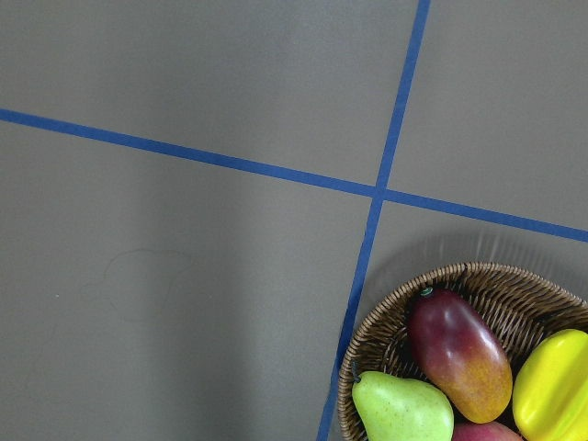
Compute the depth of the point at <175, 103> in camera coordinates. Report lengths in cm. 37.0
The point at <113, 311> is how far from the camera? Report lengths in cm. 39.1
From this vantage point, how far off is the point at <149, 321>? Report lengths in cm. 39.2
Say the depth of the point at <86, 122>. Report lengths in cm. 37.1
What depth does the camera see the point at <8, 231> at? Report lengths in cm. 38.1
